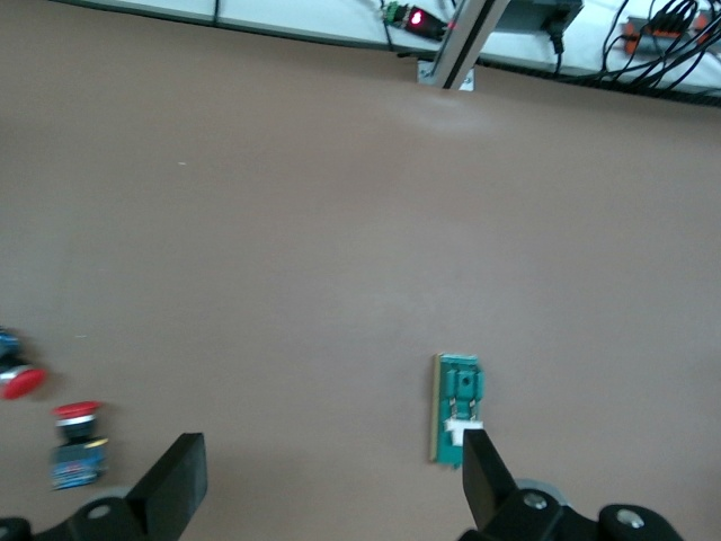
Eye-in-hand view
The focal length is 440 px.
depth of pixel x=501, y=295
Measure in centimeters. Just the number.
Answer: 54.6
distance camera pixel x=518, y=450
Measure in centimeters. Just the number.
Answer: 51.2
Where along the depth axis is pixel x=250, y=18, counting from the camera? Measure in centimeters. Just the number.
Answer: 57.5
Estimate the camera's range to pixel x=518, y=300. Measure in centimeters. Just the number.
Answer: 54.8
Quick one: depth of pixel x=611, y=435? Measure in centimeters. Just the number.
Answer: 53.1
